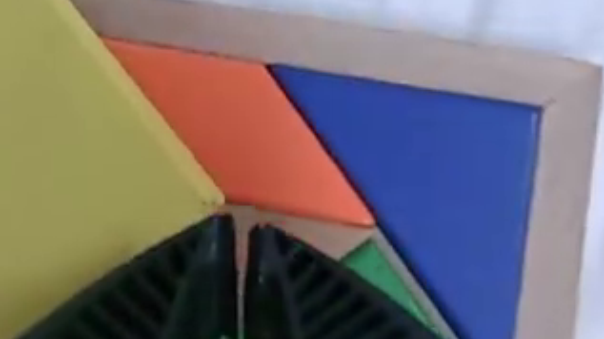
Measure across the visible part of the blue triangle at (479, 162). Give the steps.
True size ~ 3.4 cm
Edges: (383, 230), (539, 120)
Size in pixels = sqrt((539 - 383)**2 + (230 - 120)**2) = 191 px
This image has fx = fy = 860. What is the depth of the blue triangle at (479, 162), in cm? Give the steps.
Depth = focal length * true size / size in pixels = 860 * 3.4 / 191 = 15.3 cm
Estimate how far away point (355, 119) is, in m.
0.157
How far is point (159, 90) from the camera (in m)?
0.159
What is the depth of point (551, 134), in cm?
15.4
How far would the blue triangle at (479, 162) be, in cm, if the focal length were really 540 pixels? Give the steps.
Depth = focal length * true size / size in pixels = 540 * 3.4 / 191 = 9.6 cm
